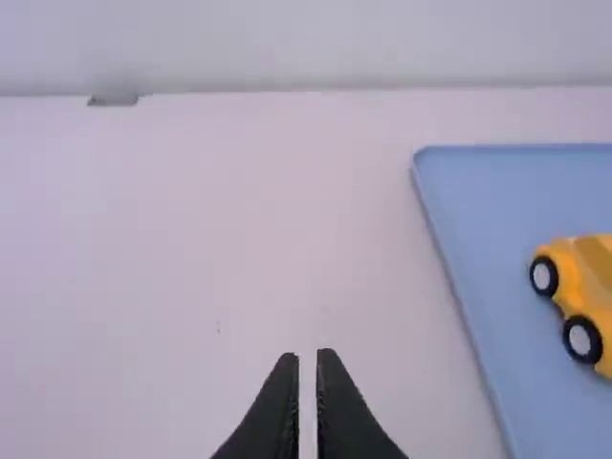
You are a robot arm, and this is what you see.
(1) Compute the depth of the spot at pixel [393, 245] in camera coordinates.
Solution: 0.304 meters
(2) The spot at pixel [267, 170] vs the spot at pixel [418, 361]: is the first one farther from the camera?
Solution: yes
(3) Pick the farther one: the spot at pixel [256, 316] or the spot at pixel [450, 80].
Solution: the spot at pixel [450, 80]
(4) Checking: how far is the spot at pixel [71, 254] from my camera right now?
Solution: 0.300 meters
